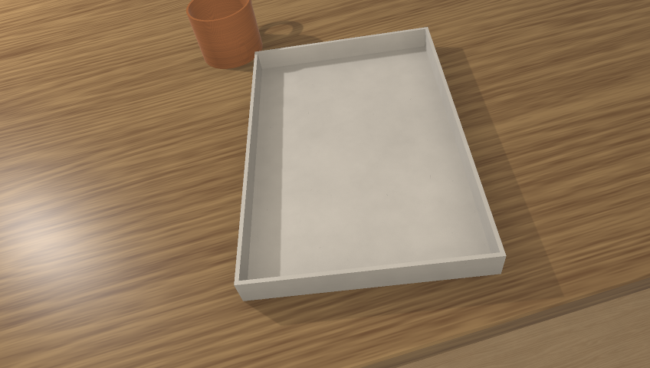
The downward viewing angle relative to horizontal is 49°.
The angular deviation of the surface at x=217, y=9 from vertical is 0°.
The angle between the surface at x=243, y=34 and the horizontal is 90°.
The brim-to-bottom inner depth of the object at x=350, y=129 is 2.7 centimeters.
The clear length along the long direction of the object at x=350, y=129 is 35.6 centimeters.
